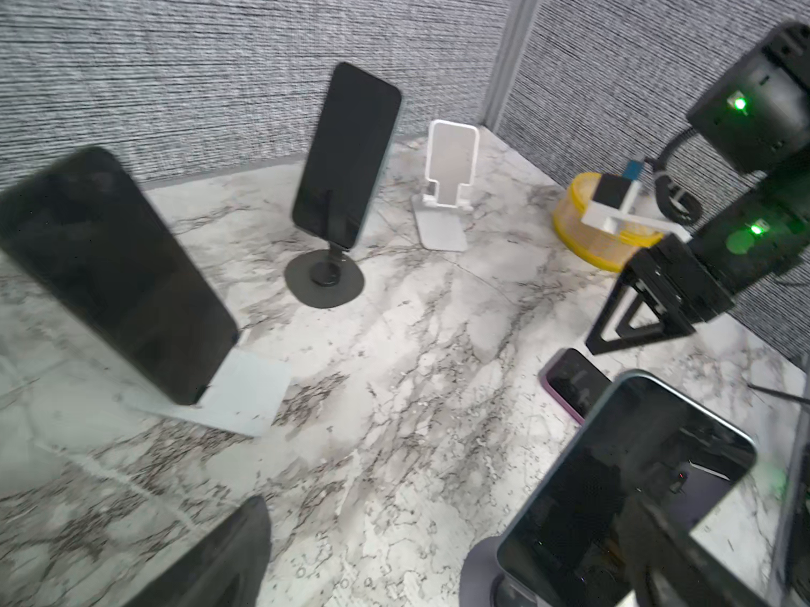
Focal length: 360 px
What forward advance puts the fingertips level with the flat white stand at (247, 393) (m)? 0.180 m
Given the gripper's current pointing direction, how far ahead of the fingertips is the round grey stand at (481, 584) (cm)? 9.4 cm
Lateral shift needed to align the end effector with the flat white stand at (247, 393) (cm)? 16.2 cm to the left
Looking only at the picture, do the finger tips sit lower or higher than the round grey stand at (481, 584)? higher
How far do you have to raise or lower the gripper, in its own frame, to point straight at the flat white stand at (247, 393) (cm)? 10.4 cm down
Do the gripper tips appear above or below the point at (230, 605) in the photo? above
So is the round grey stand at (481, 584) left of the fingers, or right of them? right
